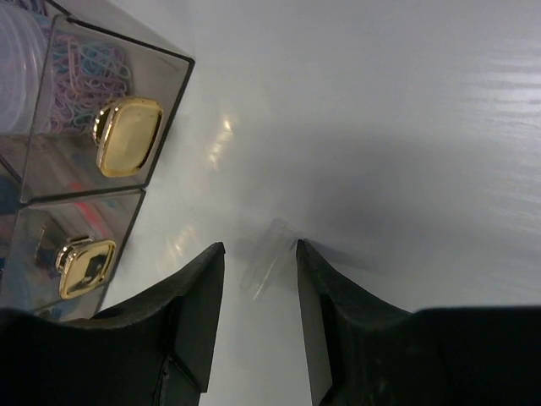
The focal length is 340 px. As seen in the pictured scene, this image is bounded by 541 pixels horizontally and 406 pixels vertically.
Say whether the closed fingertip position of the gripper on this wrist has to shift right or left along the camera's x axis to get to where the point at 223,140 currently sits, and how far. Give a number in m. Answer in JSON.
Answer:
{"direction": "left", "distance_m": 0.019}

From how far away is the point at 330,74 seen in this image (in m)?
0.137

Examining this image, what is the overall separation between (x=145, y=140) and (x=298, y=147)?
0.071 m

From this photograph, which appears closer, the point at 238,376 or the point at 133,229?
the point at 238,376

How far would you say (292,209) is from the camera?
154 millimetres

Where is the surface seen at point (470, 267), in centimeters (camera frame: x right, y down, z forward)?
(7.3, 2.3, 12.3)

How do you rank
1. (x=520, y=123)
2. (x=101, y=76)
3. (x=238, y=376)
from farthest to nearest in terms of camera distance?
(x=238, y=376) > (x=101, y=76) > (x=520, y=123)

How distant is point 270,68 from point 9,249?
0.472 ft

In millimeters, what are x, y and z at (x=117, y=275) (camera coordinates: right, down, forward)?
(-105, 47, 224)

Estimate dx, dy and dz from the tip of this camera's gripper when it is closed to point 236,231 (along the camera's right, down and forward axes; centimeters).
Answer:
(-1.3, -0.6, 2.2)

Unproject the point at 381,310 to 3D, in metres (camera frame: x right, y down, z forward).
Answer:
(0.024, 0.023, 0.074)

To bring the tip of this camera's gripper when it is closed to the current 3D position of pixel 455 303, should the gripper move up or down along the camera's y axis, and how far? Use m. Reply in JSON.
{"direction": "down", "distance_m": 0.018}

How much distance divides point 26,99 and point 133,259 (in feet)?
0.347

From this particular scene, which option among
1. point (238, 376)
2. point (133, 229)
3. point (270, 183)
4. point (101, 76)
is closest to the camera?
point (101, 76)

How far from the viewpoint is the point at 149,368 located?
0.062 metres

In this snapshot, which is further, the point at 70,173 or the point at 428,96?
the point at 70,173

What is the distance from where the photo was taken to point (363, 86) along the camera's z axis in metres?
0.132

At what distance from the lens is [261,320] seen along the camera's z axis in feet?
0.563

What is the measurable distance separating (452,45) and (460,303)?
94 millimetres

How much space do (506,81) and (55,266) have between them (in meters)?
0.219

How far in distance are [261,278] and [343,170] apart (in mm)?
68

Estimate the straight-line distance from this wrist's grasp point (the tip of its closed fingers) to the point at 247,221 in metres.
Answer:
0.023

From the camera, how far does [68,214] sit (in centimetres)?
16.3

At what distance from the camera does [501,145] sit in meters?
0.113

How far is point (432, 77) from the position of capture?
0.120 metres

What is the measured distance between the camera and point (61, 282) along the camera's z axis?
0.171 m

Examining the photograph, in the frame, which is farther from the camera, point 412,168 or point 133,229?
point 133,229
